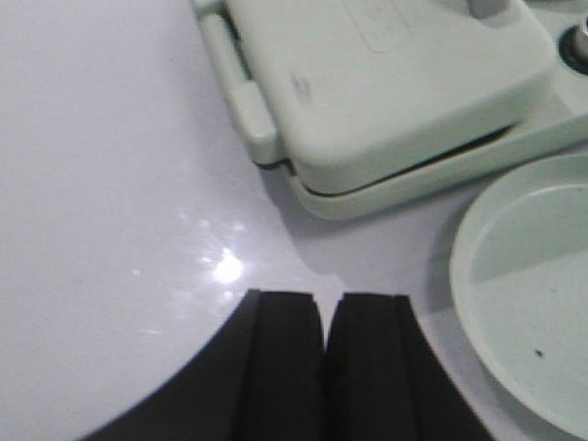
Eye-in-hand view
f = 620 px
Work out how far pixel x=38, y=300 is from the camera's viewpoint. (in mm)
435 mm, roughly.
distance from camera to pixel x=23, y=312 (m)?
0.431 m, roughly.
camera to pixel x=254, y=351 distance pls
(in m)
About 0.096 m from the camera.
